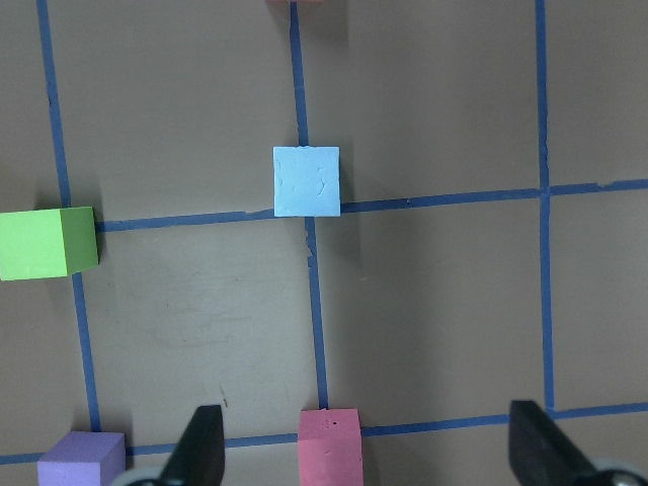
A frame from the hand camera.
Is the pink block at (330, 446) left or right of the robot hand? left
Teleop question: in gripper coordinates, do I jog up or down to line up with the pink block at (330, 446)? down
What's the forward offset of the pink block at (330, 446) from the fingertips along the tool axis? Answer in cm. 26.1 cm
